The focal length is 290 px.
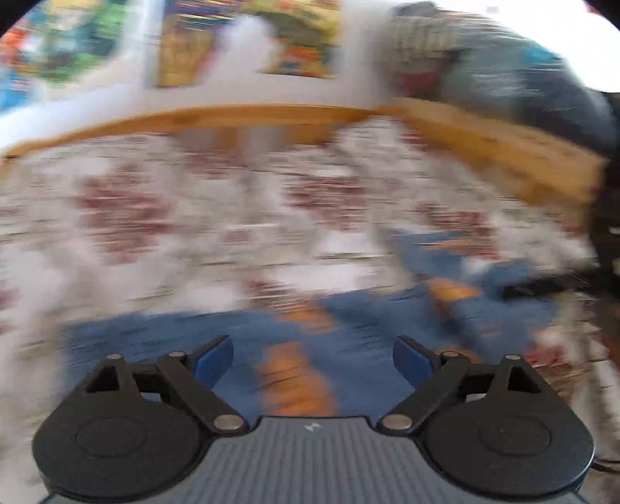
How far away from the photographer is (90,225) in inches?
11.19

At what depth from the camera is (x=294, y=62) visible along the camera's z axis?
0.642 m

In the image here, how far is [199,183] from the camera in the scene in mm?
497

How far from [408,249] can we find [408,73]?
608 millimetres

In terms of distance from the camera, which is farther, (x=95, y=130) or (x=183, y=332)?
(x=95, y=130)

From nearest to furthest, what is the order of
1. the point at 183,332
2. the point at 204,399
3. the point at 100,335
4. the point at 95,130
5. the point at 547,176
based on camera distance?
the point at 204,399 → the point at 100,335 → the point at 183,332 → the point at 95,130 → the point at 547,176

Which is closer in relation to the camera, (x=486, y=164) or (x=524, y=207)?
(x=524, y=207)

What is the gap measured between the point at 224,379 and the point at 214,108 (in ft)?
1.951

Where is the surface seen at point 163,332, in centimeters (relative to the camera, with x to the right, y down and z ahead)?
(-14.4, 6.1, 24.5)

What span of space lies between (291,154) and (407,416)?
686mm

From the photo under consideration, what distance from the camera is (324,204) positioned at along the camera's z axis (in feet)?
1.647

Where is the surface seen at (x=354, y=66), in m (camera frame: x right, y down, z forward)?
(0.127, -0.630, 0.727)

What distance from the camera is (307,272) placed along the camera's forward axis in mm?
399

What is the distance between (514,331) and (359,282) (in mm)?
219

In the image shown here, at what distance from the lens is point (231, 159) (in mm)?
569

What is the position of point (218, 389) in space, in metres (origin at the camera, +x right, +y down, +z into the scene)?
(-0.076, 0.097, 0.207)

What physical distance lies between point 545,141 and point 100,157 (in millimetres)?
935

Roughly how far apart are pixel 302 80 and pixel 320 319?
27.41 inches

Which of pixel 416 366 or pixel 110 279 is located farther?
pixel 110 279

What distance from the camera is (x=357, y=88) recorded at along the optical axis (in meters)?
0.776

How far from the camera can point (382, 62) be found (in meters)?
0.730

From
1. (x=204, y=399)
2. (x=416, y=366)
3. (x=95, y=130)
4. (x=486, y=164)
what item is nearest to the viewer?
(x=204, y=399)

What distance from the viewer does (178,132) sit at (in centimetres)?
54.2
